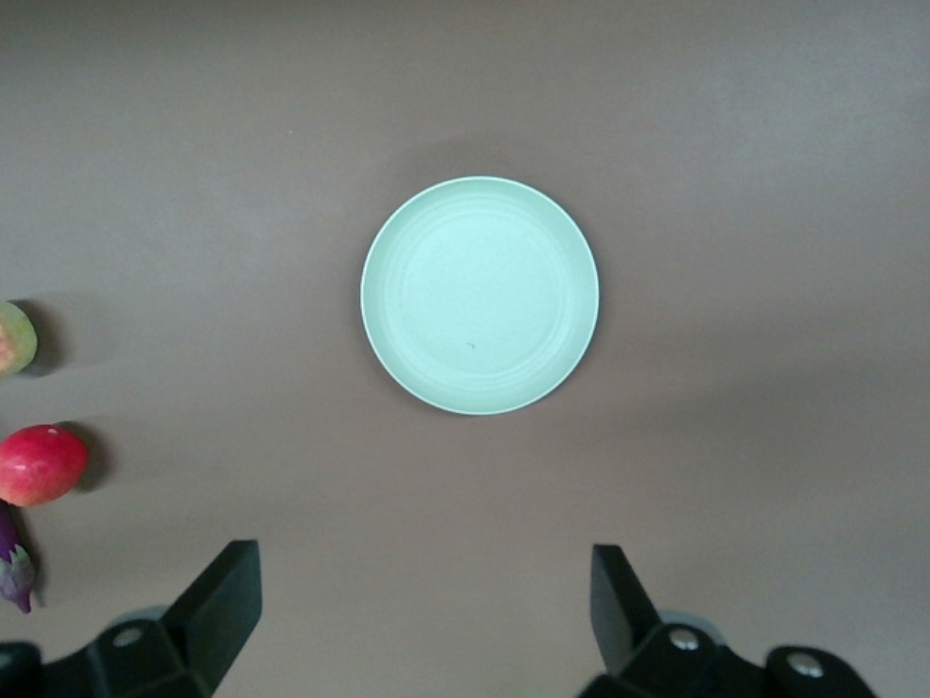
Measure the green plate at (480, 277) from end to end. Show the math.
True size ≈ 22.4 cm
Edge pixels: (361, 295), (597, 295)
Apparent size = 597 - 361 = 236 px
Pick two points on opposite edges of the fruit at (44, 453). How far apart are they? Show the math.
True size ≈ 7.4 cm
Edge pixels: (44, 425), (44, 502)
Apparent size = 502 - 425 = 77 px
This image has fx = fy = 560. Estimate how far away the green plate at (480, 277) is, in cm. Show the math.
Depth = focal length × true size / apparent size = 560 × 22.4 / 236 = 53.2 cm
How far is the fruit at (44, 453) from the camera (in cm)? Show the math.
Depth = focal length × true size / apparent size = 560 × 7.4 / 77 = 53.8 cm
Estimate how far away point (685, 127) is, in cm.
52.7
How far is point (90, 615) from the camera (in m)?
0.62
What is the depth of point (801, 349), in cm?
55.7
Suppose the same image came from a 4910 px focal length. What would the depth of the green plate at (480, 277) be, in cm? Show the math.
Depth = focal length × true size / apparent size = 4910 × 22.4 / 236 = 466.0 cm
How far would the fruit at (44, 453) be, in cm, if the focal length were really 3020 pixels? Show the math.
Depth = focal length × true size / apparent size = 3020 × 7.4 / 77 = 290.2 cm
